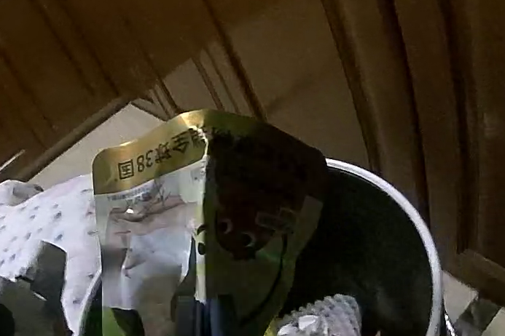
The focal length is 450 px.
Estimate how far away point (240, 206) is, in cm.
13.5
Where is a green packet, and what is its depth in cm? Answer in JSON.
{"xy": [224, 188], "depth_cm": 13.4}
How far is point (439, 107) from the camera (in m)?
0.454
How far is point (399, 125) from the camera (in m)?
0.532
